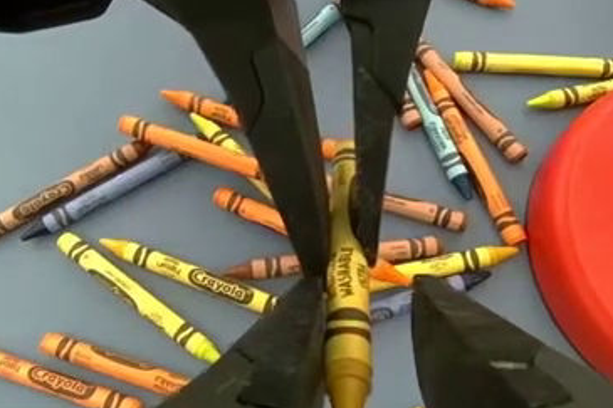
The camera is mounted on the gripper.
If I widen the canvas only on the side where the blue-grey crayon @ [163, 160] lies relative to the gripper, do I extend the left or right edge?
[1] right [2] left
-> [2]
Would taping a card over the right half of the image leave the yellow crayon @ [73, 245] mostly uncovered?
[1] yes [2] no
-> [1]
